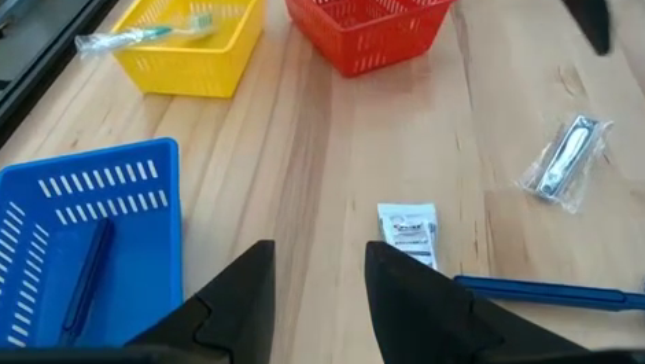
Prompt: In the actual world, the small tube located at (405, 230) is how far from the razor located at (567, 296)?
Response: Somewhere around 9.2cm.

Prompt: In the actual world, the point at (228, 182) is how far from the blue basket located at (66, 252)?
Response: Somewhere around 11.8cm.

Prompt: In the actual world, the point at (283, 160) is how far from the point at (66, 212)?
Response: Somewhere around 15.6cm.

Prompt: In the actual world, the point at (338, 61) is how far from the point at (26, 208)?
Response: Somewhere around 26.4cm.

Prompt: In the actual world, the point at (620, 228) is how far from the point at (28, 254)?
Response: Somewhere around 37.0cm.

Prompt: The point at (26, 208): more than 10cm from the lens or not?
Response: yes

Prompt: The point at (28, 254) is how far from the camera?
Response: The depth is 25.6cm.

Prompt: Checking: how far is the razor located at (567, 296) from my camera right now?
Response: 25.0cm or so.

